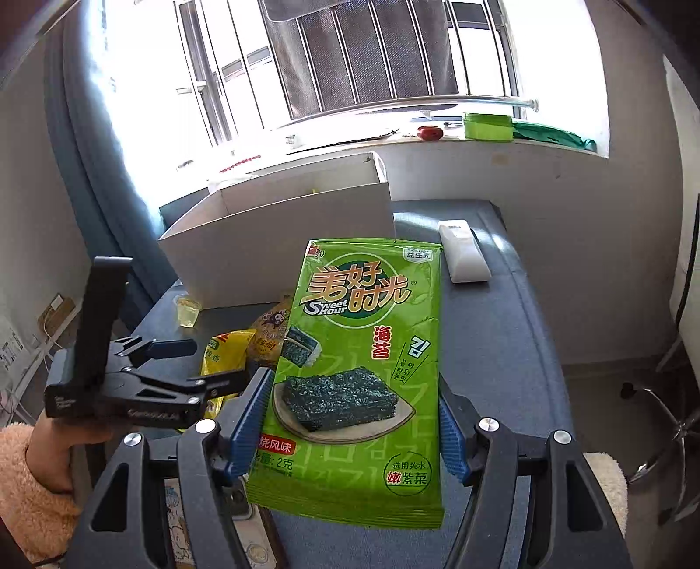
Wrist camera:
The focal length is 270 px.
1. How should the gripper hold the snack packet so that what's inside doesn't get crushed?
Hold it lightly by its side edges and avoid squeezing the middle, since the seaweed inside is likely brittle.
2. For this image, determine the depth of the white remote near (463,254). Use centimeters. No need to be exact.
27
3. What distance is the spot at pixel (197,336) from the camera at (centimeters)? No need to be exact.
30
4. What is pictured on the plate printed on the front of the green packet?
It shows a stack of dark green seaweed sheets.
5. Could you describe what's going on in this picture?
A gripper with two black jaws is holding up a green snack packet above a blue-grey padded surface. Behind it are an open white box, a small white object and some other wrapped items, with a bright barred window at the back. At the left, a hand in a fluffy sleeve is holding a black device.
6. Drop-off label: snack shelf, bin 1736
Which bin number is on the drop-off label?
The label says bin 1736.
